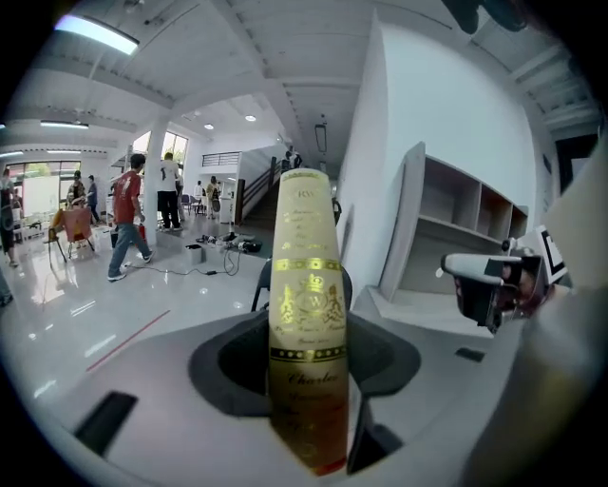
distance from camera to the spot at pixel (240,260)? Answer: Close to 181 centimeters.
depth check: the spot at pixel (333,275) vs the spot at pixel (310,122), which is farther Answer: The spot at pixel (310,122) lies farther out.
Camera distance of the spot at pixel (196,242)? Answer: Close to 193 centimeters.
Depth to the spot at pixel (275,352), please. Answer: 7 centimeters from the camera.
camera to the spot at pixel (297,133) distance pls Answer: Roughly 280 centimeters.
Please tell me the depth of the spot at pixel (226,315) as seen from the camera. Answer: Approximately 114 centimeters.
